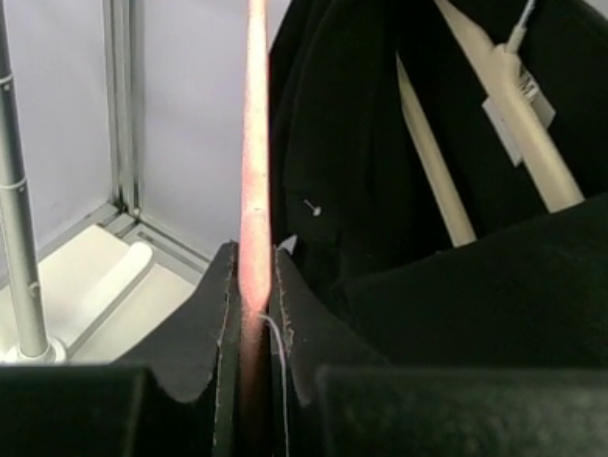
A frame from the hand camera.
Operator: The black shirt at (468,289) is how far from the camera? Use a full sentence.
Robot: The black shirt at (468,289) sits 172 mm from the camera.
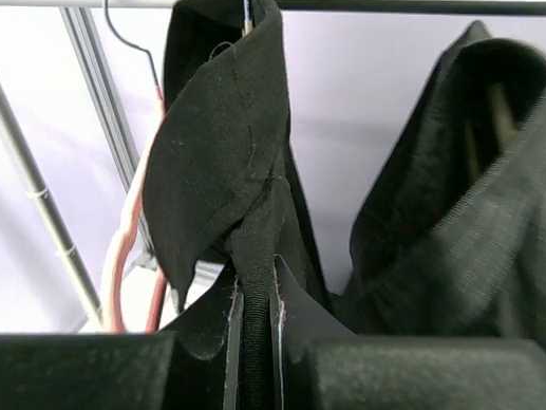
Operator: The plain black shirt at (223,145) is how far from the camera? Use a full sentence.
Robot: The plain black shirt at (223,145) sits 119 mm from the camera.
